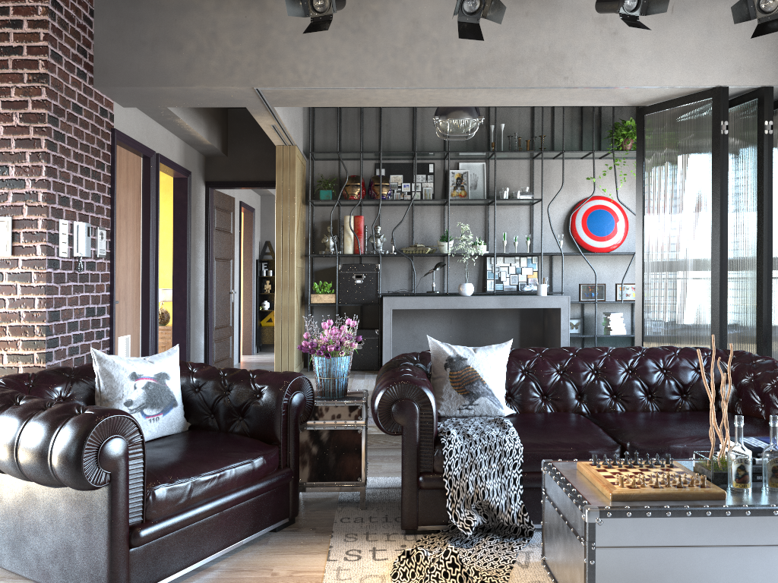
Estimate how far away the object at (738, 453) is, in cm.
257.4
